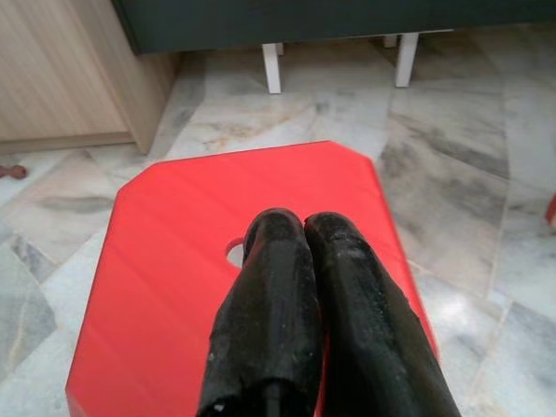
Which object has the greater depth, the spot at pixel (122, 365) or the spot at pixel (48, 63)? spot at pixel (48, 63)
How far is the spot at pixel (122, 365) from the spot at pixel (48, 63) in inches? A rough figure will do. Number only. 33
Who's farther from the camera here, the spot at pixel (551, 370) or the spot at pixel (555, 250)? spot at pixel (555, 250)
Camera-to-spot at pixel (377, 185) range in inches? A rough figure will do. Number only. 14
What's the depth to the spot at pixel (311, 145) in inches? A rough figure will do. Number only. 16
What distance is there between the spot at pixel (311, 145) and the spot at pixel (162, 400) in inches? A rough figure will do. Number only. 11
